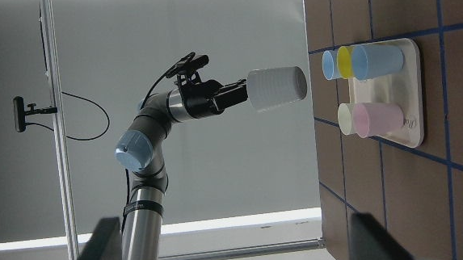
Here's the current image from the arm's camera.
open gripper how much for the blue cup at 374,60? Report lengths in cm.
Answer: 6.6 cm
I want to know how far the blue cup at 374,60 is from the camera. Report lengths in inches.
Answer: 30.0 in
